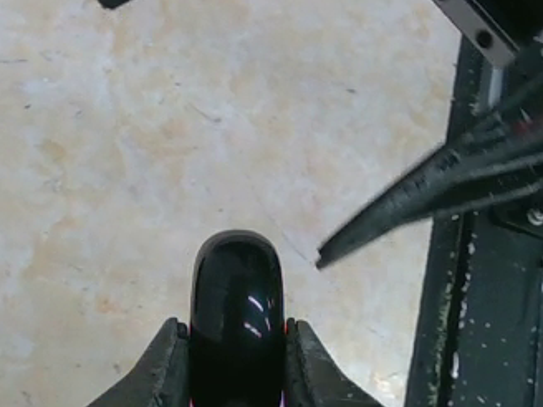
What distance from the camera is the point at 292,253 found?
1.474ft

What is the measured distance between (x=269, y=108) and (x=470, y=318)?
0.21 m

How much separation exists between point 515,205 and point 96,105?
326 millimetres

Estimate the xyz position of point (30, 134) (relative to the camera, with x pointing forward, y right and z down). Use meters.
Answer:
(0.430, -0.162, -0.046)

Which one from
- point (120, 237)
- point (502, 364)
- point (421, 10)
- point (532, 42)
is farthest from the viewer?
point (421, 10)

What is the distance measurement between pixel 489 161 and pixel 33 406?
0.31 m

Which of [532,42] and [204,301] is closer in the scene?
[204,301]

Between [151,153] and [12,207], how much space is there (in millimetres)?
101

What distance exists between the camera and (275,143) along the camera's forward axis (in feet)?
1.59

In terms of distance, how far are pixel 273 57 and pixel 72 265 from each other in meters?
0.23

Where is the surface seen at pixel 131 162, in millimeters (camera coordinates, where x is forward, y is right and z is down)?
(443, -96, -27)

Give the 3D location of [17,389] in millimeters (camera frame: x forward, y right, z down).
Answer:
(358, -147, 107)

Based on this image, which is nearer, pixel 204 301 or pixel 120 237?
pixel 204 301

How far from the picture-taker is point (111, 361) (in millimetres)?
381

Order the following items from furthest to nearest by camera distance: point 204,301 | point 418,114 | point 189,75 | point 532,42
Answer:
point 418,114, point 189,75, point 532,42, point 204,301

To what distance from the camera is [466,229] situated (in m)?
0.50

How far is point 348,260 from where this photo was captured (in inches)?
18.12

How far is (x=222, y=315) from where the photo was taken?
129 mm

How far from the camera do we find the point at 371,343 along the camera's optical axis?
0.44m

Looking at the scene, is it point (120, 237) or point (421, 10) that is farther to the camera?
point (421, 10)

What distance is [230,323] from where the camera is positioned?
12.8 centimetres

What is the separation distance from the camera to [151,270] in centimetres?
41.4
